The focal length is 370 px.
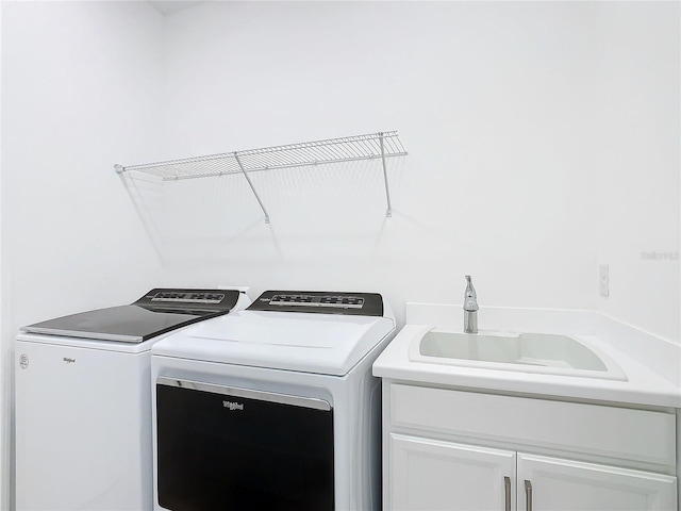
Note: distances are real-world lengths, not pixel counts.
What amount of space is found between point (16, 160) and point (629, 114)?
92.6 inches

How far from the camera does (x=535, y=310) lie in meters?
1.60

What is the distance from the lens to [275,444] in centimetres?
120

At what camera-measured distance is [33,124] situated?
5.28ft

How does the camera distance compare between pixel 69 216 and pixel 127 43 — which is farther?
pixel 127 43

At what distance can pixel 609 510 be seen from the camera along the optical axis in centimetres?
99

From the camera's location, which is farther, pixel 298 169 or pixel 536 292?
pixel 298 169

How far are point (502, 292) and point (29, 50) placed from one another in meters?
2.33

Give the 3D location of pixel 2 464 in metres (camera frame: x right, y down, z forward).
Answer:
(-1.39, 0.86, 1.52)

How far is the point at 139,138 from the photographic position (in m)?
2.17

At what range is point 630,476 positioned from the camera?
970mm

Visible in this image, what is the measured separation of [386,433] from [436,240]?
0.91 meters

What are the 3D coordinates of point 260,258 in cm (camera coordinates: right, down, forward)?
(-45, 2, 208)

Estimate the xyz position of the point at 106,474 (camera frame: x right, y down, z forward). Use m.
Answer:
(-0.87, 0.81, 1.38)

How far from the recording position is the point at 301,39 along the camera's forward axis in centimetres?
201

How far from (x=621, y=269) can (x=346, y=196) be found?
1.20 m

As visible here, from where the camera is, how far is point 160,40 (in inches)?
91.4

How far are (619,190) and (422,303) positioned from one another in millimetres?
883

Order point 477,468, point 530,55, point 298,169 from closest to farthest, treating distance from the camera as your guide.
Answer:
point 477,468 < point 530,55 < point 298,169

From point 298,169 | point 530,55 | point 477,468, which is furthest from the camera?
point 298,169

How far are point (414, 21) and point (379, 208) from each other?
915mm

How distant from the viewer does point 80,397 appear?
1.40 m

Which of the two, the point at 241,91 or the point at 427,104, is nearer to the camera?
the point at 427,104
